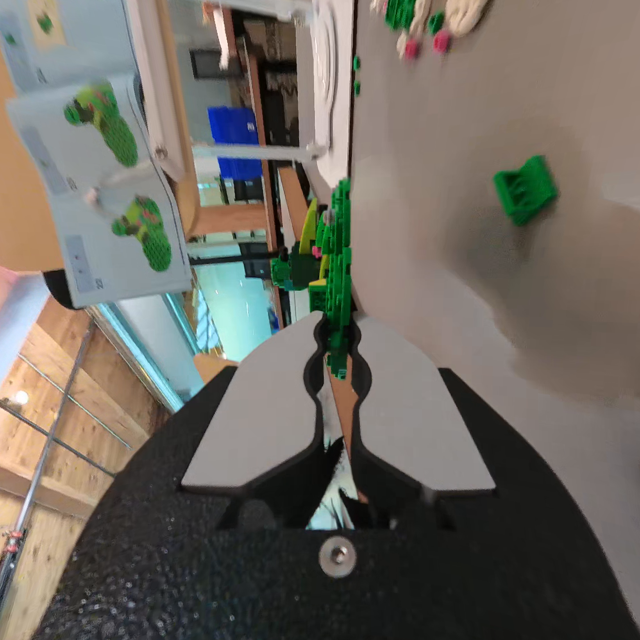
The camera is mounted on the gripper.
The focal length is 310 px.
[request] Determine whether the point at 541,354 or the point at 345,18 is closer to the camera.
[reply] The point at 541,354.
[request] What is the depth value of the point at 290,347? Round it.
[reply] ~10 cm.
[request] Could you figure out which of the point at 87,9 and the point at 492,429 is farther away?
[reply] The point at 87,9.
